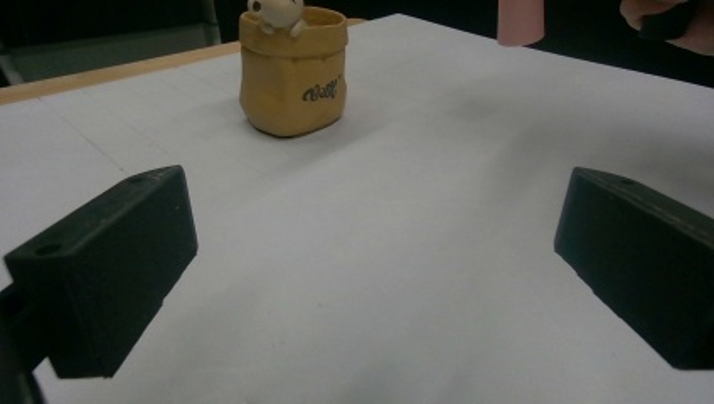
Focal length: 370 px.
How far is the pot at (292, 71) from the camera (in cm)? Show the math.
Physical size ≈ 7.5 cm
Edges: (241, 69), (344, 69)
Size in the image = 344 − 241 = 103 px
Depth = focal length × physical size / size in the image = 370 × 7.5 / 103 = 26.9 cm
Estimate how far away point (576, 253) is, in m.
0.084
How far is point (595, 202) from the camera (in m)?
0.079
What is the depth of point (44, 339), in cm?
5.5
